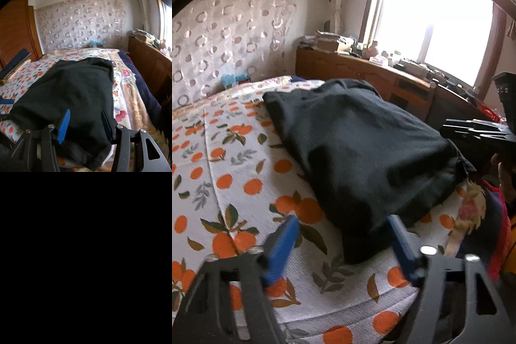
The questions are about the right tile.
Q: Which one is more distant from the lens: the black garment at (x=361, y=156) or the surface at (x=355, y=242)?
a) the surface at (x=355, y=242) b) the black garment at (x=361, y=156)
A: b) the black garment at (x=361, y=156)
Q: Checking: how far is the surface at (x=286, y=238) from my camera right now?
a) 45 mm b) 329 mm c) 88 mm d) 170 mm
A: c) 88 mm
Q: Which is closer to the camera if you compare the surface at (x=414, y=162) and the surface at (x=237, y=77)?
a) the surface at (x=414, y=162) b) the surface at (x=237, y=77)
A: a) the surface at (x=414, y=162)
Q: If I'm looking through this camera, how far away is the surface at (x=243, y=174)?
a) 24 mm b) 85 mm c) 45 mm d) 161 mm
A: d) 161 mm
